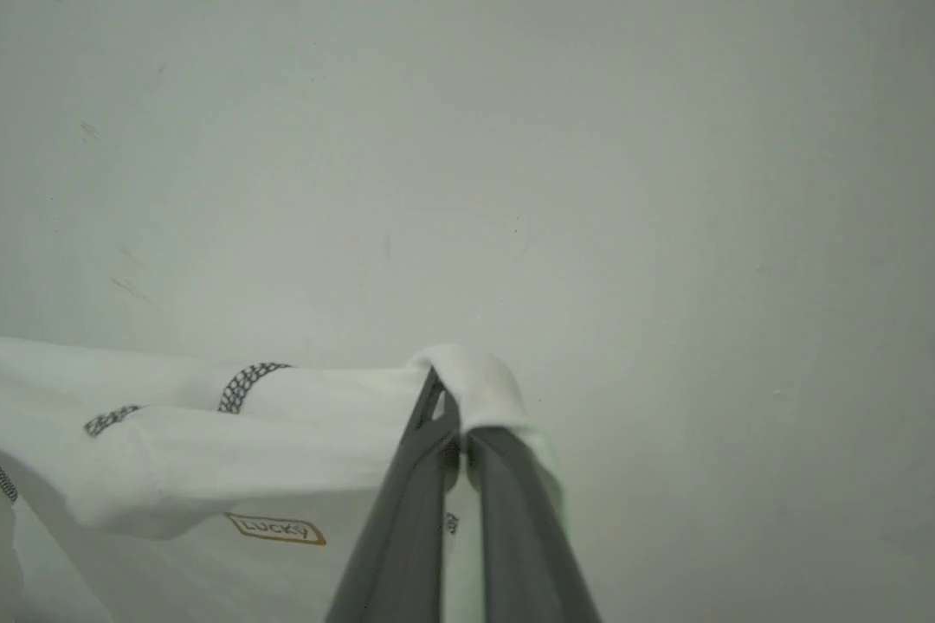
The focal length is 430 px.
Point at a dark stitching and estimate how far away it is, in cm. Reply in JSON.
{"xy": [100, 422], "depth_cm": 15.7}
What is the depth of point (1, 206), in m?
0.253
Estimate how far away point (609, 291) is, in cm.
17.6
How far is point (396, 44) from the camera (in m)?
0.168
